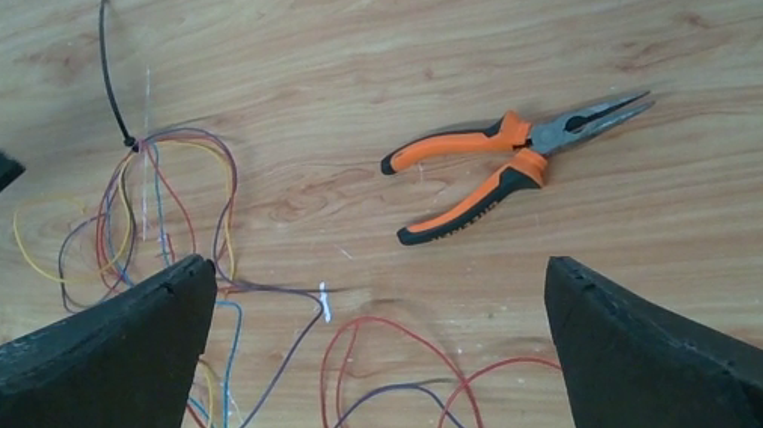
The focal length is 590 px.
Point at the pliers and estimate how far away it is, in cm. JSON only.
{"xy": [534, 142], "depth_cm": 33.2}
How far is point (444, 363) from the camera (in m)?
0.332
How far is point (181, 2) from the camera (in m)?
0.531
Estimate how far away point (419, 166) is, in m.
0.378
